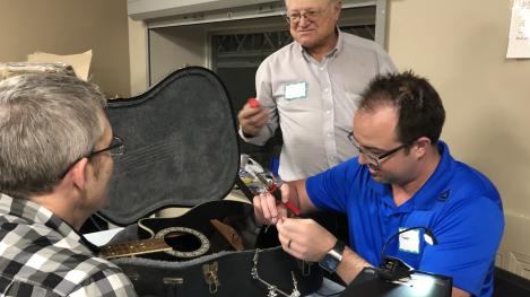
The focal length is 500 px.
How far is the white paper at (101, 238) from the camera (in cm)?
156.8
